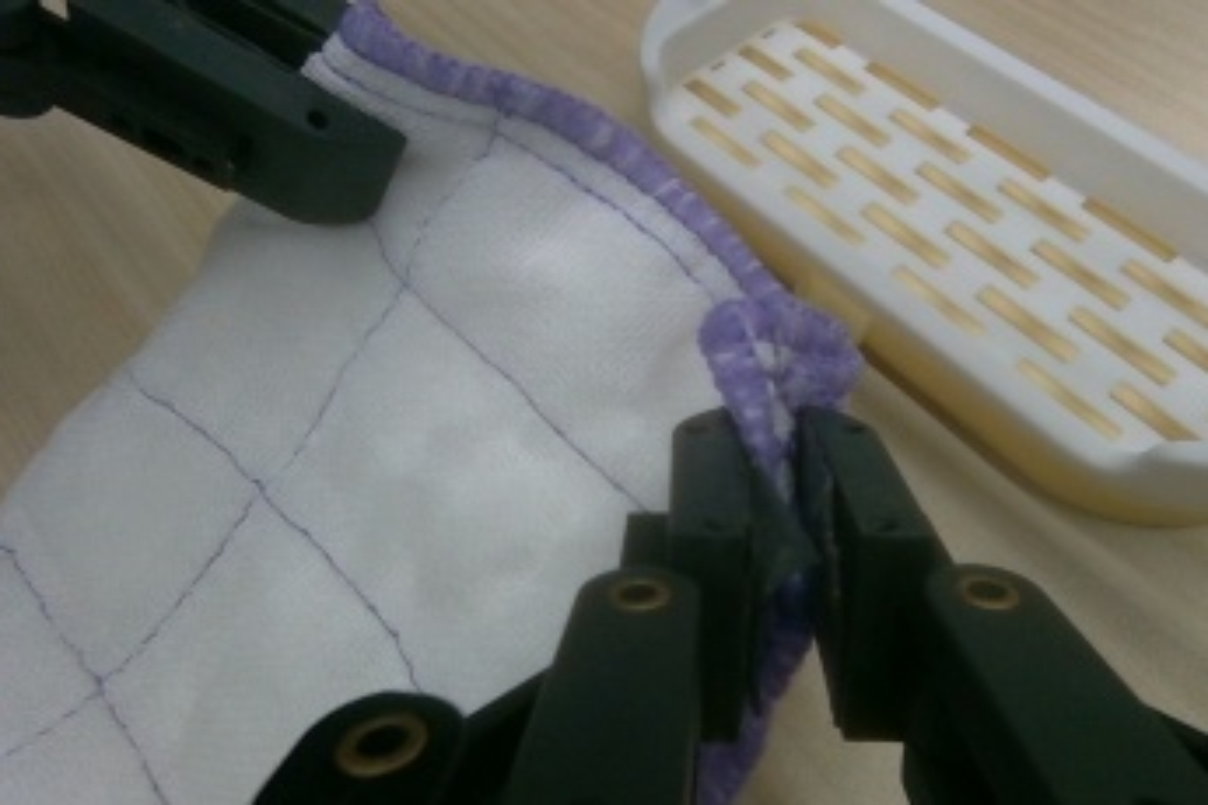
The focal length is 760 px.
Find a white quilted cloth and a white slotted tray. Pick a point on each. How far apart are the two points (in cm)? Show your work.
White quilted cloth: at (341, 439), depth ≈ 12.4 cm
White slotted tray: at (1181, 484), depth ≈ 12.8 cm
Difference across the image ≈ 14.0 cm
Depth difference = 12.8 − 12.4 = 0.4 cm
Straight-line distance = √(difference across the image² + depth difference²) = √(14.0² + 0.4²) = 14.0 cm
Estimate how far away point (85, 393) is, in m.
0.169
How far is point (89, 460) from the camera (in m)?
0.148
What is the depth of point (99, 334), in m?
0.177
